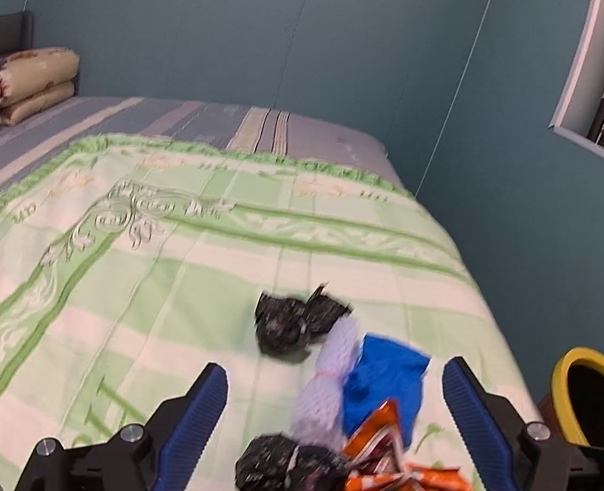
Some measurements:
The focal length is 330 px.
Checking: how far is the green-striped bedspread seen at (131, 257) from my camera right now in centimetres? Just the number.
40.8
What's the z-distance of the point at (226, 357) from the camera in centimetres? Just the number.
31.6
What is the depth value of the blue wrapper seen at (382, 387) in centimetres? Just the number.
26.9
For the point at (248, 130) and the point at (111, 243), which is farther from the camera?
point at (248, 130)
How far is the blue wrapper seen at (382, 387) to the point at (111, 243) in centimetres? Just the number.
40.5
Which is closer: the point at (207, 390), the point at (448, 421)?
point at (207, 390)
